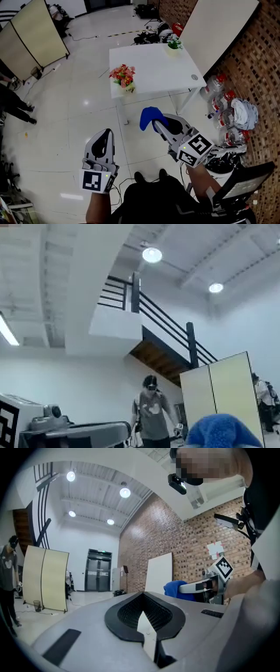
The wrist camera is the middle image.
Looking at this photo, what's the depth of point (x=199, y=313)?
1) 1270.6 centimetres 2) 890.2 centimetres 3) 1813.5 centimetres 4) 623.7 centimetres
4)
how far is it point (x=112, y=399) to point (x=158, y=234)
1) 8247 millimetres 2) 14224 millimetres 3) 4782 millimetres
3)
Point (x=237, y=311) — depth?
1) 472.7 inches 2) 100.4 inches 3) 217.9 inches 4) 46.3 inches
3)
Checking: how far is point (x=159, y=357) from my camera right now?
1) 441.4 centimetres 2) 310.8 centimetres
1)
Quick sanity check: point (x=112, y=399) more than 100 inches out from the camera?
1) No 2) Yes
2)
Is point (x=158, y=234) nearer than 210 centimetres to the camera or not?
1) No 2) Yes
1)
